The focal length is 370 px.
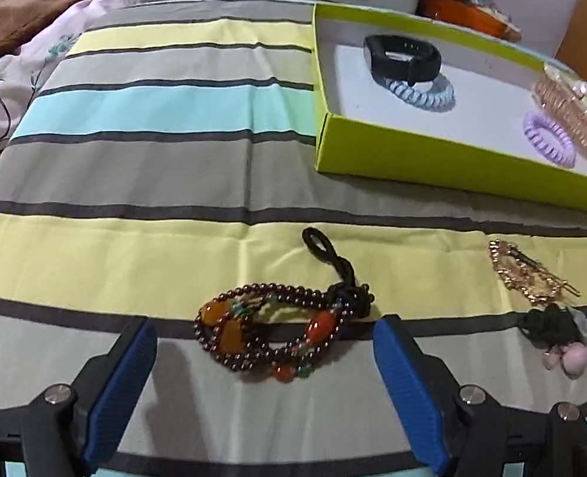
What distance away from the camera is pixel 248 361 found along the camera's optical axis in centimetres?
11.9

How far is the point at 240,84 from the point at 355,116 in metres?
0.07

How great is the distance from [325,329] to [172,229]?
0.08 m

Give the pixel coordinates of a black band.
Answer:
(402, 57)

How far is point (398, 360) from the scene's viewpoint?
0.10 metres

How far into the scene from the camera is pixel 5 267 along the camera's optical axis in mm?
126

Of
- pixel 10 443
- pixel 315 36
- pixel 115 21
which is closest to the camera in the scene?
pixel 10 443

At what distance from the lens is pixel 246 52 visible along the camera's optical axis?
23.3 cm

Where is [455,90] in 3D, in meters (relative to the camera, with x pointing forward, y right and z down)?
(0.238, 0.124, -0.109)

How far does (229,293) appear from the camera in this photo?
0.13 meters

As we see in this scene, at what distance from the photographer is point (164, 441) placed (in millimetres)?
104

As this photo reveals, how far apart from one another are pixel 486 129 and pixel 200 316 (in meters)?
0.21

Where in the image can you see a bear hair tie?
[558,335]

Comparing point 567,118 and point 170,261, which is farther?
point 567,118

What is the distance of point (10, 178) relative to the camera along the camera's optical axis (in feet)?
0.50

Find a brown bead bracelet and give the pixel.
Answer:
(274,335)

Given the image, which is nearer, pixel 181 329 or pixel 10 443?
pixel 10 443

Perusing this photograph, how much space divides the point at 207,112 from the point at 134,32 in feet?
0.46

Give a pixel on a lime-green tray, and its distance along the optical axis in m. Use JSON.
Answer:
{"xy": [458, 163], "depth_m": 0.163}

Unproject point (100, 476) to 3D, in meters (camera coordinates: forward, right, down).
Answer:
(0.092, -0.063, 0.083)

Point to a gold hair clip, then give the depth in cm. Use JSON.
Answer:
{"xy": [526, 273], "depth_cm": 15.6}

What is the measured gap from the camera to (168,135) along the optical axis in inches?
7.06

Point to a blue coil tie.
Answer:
(422,92)
